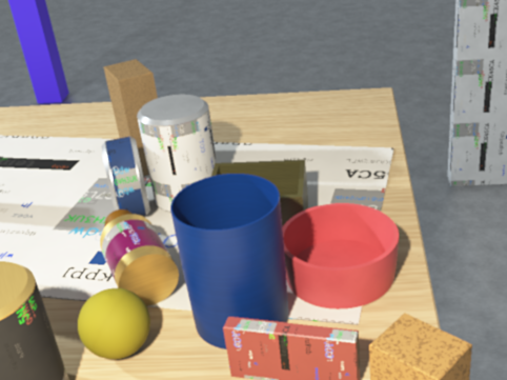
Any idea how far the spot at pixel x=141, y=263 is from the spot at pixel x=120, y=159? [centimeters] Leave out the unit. 15
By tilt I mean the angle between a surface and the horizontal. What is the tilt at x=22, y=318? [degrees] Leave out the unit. 90
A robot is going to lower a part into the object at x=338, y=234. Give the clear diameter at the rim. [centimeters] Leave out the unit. 10
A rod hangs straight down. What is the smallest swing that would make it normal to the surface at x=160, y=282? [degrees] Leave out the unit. 90
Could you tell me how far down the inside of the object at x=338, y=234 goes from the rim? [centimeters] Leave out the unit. 4
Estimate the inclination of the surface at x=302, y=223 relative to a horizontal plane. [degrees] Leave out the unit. 87
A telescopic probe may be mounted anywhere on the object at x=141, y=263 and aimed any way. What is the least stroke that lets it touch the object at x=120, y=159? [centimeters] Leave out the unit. 2
